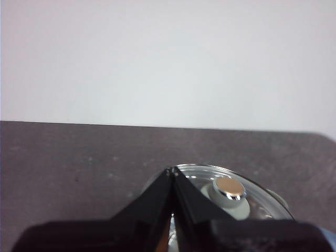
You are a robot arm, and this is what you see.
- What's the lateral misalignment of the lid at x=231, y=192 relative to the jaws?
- 3.0 inches to the right.
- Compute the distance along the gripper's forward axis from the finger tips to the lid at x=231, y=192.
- That'd be 5.7 inches.
